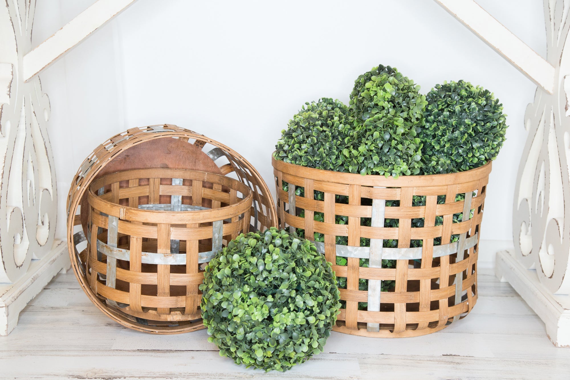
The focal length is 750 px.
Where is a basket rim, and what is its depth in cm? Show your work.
Location: (380, 178)
Endpoints: (274, 170), (485, 177)
Apparent span = sqrt((485 - 274)**2 + (177 - 170)**2) = 211 px
Actual span ~ 35.2 cm
Depth = focal length * actual span / apparent span = 750 * 35.2 / 211 = 125.1 cm
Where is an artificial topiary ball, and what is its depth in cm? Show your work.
Location: (269, 300)
Endpoints: (253, 233), (286, 369)
Apparent span = sqrt((286 - 253)**2 + (369 - 233)**2) = 140 px
Actual span ~ 22.2 cm
Depth = focal length * actual span / apparent span = 750 * 22.2 / 140 = 118.9 cm
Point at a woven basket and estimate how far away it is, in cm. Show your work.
Location: (412, 253)
Endpoints: (275, 179), (475, 288)
Apparent span = sqrt((475 - 275)**2 + (288 - 179)**2) = 228 px
Actual span ~ 39.1 cm
Depth = focal length * actual span / apparent span = 750 * 39.1 / 228 = 128.6 cm
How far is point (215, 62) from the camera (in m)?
1.601
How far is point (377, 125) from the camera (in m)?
1.229
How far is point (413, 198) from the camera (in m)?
1.270
